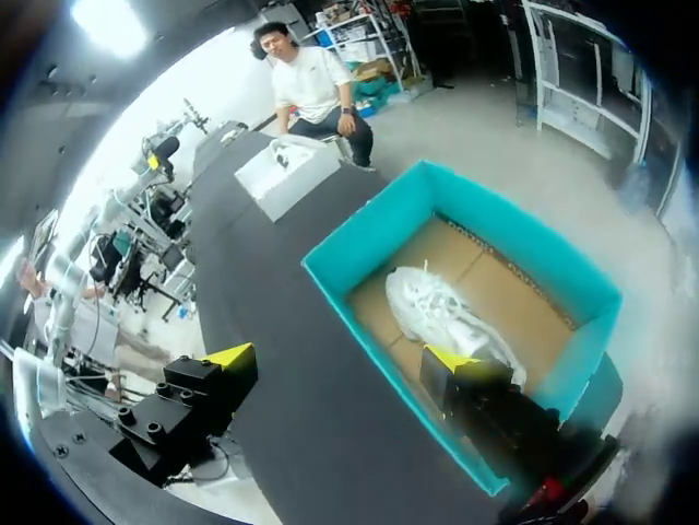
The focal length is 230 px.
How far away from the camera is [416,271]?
37.0 centimetres

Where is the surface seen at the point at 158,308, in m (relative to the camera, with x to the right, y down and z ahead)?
(-2.418, 0.577, 2.299)

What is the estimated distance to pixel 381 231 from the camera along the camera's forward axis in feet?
1.342

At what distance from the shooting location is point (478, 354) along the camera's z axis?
227mm

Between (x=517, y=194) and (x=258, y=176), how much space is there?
5.324 feet

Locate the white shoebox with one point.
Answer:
(291, 170)

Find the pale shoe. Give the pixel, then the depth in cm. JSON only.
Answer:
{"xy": [448, 311], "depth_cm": 28.1}

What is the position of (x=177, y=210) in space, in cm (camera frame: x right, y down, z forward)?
(-251.7, -83.4, 280.5)

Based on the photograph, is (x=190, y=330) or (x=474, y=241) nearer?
(x=474, y=241)

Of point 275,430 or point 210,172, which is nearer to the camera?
point 275,430

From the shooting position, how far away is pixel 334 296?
0.358 meters

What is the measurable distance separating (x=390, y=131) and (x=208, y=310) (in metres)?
2.402

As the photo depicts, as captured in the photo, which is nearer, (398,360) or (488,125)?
(398,360)

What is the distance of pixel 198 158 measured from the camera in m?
2.230

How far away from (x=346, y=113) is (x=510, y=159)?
1.379 m

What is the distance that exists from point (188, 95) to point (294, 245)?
15.663 ft

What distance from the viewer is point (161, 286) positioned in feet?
8.131

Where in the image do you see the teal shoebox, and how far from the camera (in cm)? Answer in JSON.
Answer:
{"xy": [359, 252], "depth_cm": 40.7}

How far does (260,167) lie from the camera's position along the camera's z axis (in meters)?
0.890

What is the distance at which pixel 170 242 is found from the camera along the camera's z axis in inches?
75.12
